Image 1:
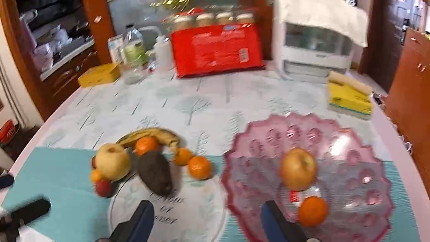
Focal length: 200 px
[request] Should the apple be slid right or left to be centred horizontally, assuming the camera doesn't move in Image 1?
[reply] Left.
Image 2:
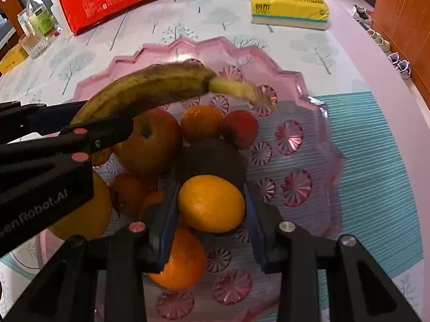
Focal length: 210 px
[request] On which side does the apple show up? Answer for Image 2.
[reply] Left.
